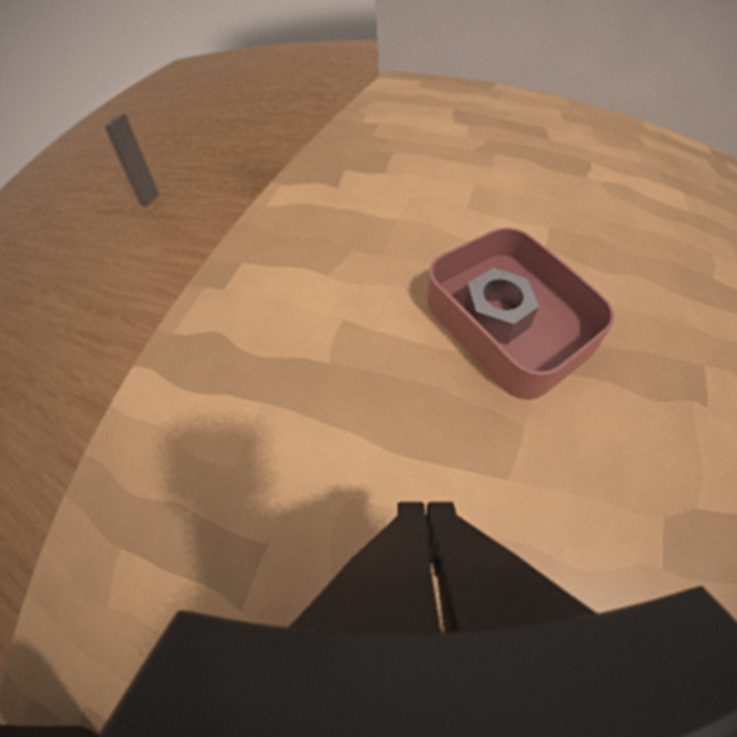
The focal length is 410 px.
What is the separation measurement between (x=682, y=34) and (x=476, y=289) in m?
0.530

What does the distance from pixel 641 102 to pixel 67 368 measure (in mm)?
1868

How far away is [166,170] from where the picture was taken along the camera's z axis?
6.633 feet

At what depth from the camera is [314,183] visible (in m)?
0.339

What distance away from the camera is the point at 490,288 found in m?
0.237

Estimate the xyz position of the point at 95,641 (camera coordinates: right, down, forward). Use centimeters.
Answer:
(-15.4, 15.2, 15.4)

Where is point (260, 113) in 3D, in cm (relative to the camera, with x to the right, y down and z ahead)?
(-76.7, -172.6, 232.3)

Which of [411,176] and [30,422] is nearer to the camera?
[411,176]

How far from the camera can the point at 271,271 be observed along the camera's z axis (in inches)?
11.07

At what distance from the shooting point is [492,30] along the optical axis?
0.405m

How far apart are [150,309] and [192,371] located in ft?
4.602

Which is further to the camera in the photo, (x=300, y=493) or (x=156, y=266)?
(x=156, y=266)

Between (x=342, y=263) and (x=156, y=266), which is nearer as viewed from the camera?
(x=342, y=263)

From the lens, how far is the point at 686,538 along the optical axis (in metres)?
0.159

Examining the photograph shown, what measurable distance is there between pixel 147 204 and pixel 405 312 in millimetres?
2136

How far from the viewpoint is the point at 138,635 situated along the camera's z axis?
158 millimetres

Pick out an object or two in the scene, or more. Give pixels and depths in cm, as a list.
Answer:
- nut (506,294): 24.0 cm
- tray (553,322): 23.6 cm

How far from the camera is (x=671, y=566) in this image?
0.153m
